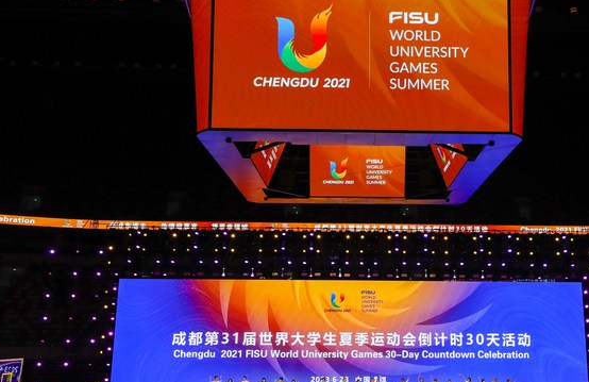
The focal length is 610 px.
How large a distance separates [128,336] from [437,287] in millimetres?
15259

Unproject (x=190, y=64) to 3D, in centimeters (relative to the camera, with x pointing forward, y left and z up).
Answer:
(2286, 371, 459)

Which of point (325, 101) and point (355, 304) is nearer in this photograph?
point (325, 101)

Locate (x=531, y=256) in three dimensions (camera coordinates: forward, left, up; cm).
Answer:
(2955, -1185, -330)

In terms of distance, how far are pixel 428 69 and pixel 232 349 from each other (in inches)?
979

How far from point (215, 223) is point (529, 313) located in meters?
16.1

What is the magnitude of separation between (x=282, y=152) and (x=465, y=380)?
21.9 metres

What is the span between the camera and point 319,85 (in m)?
7.24

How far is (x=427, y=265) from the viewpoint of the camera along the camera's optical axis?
2983 centimetres

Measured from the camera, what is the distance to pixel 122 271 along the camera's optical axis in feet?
103

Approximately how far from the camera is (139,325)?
30.5m

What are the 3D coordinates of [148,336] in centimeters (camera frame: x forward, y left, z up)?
(3029, 700, -705)

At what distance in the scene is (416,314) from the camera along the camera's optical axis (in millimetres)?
29546

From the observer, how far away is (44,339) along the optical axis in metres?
31.4

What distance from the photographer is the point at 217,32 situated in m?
7.39

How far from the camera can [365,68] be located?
726 centimetres

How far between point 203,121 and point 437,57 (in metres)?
2.87

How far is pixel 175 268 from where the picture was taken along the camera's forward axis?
3098 centimetres

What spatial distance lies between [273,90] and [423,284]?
2431 centimetres

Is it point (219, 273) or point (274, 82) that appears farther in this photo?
point (219, 273)

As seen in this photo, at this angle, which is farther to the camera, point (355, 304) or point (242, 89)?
point (355, 304)
